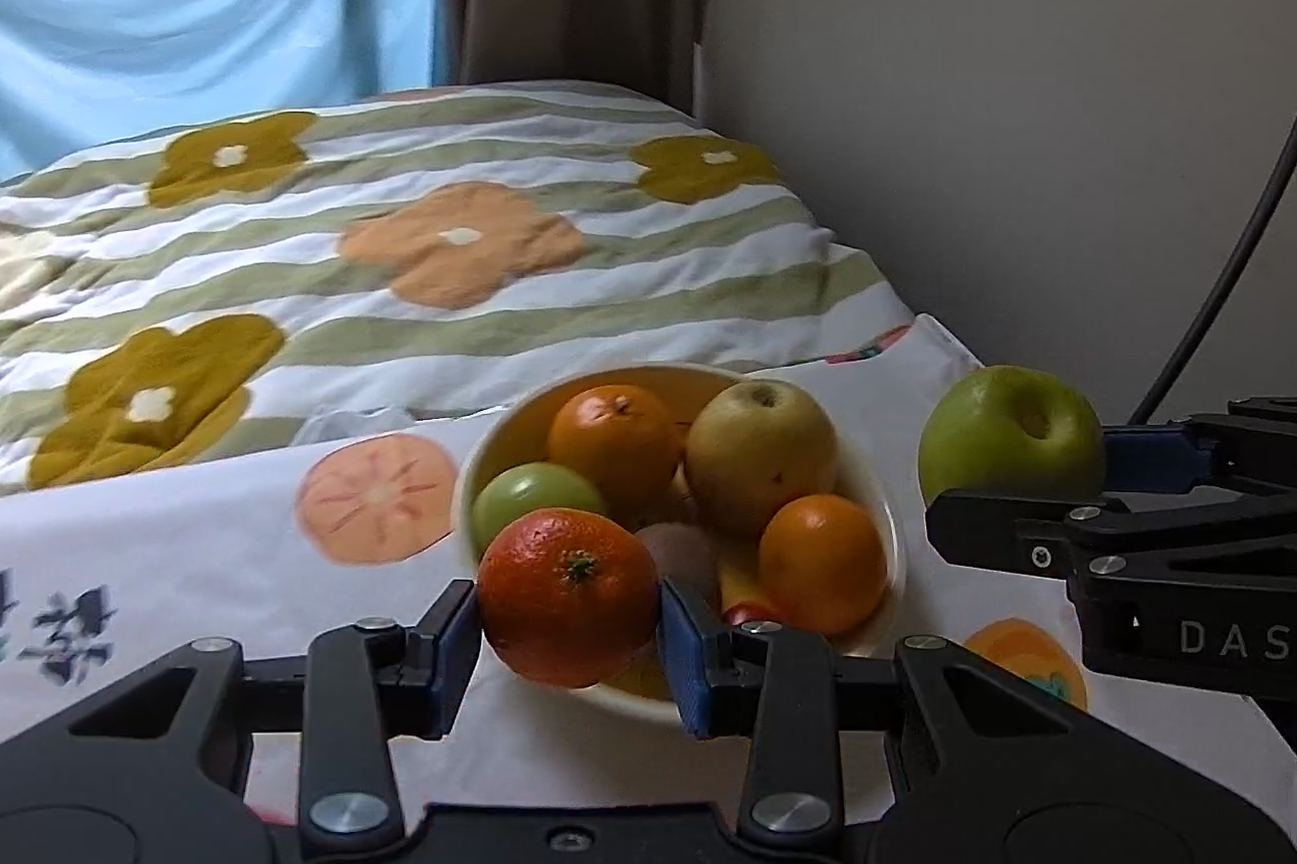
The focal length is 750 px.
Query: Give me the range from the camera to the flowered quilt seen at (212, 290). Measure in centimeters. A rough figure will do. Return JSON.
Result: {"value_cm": 78}
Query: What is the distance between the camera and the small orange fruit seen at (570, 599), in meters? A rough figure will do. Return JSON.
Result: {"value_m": 0.13}
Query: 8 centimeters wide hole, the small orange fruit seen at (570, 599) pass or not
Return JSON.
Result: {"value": true}
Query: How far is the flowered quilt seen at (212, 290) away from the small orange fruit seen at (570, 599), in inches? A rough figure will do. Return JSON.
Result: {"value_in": 31}
